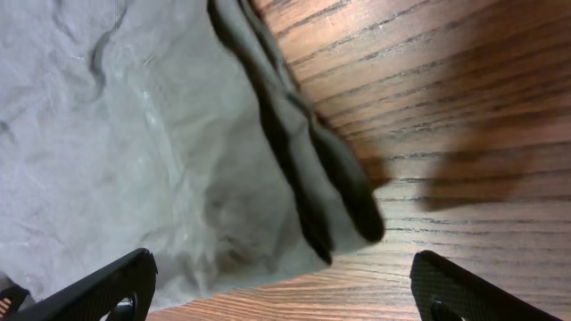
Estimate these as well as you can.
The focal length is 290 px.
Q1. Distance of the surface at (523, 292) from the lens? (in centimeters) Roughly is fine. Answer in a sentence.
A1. Along the camera's viewing axis, the surface at (523, 292) is 11 centimeters out.

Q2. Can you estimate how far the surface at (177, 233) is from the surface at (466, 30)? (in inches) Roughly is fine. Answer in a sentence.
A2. Measured in 3D, the distance from the surface at (466, 30) to the surface at (177, 233) is 7 inches.

